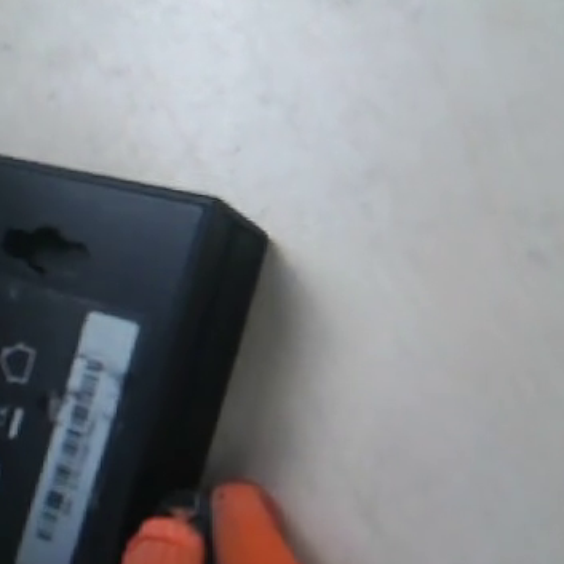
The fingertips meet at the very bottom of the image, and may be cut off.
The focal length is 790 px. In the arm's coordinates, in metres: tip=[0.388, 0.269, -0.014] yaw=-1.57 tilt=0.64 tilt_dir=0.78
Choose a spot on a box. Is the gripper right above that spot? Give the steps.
Box: at (42, 435)
Where the gripper would land: (230, 539)
Gap right in the image: about -0.017 m
Gap up in the image: about 0.016 m
Image right, in the arm's axes = (cos(yaw), sin(yaw)) = (cos(-1.57), sin(-1.57)) = (0.001, -1.000)
Image up, in the arm's axes = (-sin(yaw), cos(yaw)) = (1.000, 0.001)
Move = gap right * image right + gap up * image up = -0.017 * (0.001, -1.000) + 0.016 * (1.000, 0.001) = (0.016, 0.017) m
New position = tip + move = (0.388, 0.269) + (0.016, 0.017) = (0.404, 0.286) m
Distance to move = sqrt(0.016^2 + 0.017^2) = 0.023 m
Lined up (within 0.02 m)? 0.023 >= 0.02, so no
